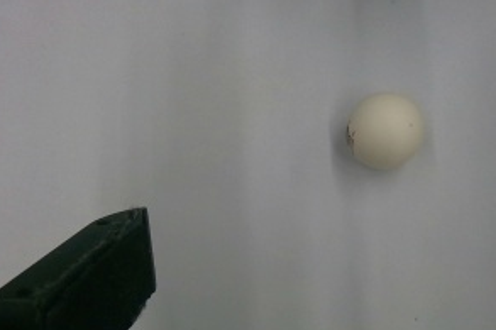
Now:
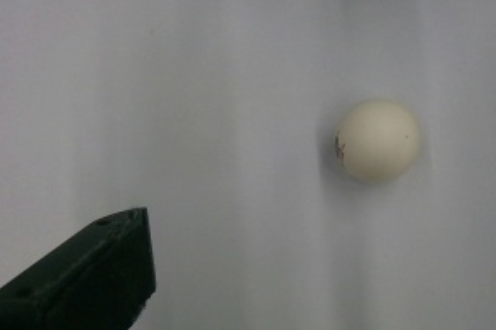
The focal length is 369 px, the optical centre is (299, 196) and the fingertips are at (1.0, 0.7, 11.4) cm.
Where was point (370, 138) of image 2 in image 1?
[378, 128]
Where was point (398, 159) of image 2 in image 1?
[403, 147]
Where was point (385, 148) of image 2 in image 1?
[391, 136]
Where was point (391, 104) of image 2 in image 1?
[398, 97]
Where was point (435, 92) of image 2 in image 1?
[440, 89]
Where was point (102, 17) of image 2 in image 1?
[134, 21]
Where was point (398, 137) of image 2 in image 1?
[403, 126]
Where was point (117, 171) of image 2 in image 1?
[138, 169]
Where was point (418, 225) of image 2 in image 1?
[422, 212]
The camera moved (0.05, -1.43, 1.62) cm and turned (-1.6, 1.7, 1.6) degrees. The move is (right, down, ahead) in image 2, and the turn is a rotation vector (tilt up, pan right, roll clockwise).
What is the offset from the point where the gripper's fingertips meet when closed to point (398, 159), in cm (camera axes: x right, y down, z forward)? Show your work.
Same point in image 1: (403, 147)
Lens distortion: small
Corrected for the turn = (403, 147) rotated by (1.6, -1.7, -1.6) degrees = (390, 134)
Disparity in y = 134 - 159 = -25 px
Pixels from centre = 134 - 196 = -62 px
Depth = (focal length × move down - pixels from centre × move ahead) / disparity = (369 × (-1.43) - (-62) × 1.62) / (-25) = (-527.67 - (-100.44)) / (-25) = -427.23 / (-25) = 17.1 cm
Right of the camera = (x - centre x) × depth / focal length = (398 - 299) × 17.1 / 369 = 4.6 cm
Down from the camera = (y - centre y) × depth / focal length = (159 - 196) × 17.1 / 369 = -1.7 cm
Offset = (right, down, depth) - fingertips = (4.6, -1.7, 17.1) - (1.0, 0.7, 11.4) = (3.6, -2.4, 5.7) cm
Would closing now pinch that exact spot? no
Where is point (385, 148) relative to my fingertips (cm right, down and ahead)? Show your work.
Same point in image 1: (391, 136)
Lens distortion: small
Corrected for the turn = (391, 136) rotated by (1.6, -1.7, -1.6) degrees = (378, 123)
Disparity in y = 123 - 148 = -25 px
Pixels from centre = 123 - 196 = -73 px
Depth = (focal length × move down - pixels from centre × move ahead) / disparity = (369 × (-1.43) - (-73) × 1.62) / (-25) = (-527.67 - (-118.26)) / (-25) = -409.41 / (-25) = 16.4 cm
Right of the camera = (x - centre x) × depth / focal length = (385 - 299) × 16.4 / 369 = 3.8 cm
Down from the camera = (y - centre y) × depth / focal length = (148 - 196) × 16.4 / 369 = -2.1 cm
Offset = (right, down, depth) - fingertips = (3.8, -2.1, 16.4) - (1.0, 0.7, 11.4) = (2.8, -2.8, 5.0) cm
Would closing now pinch that exact spot? no
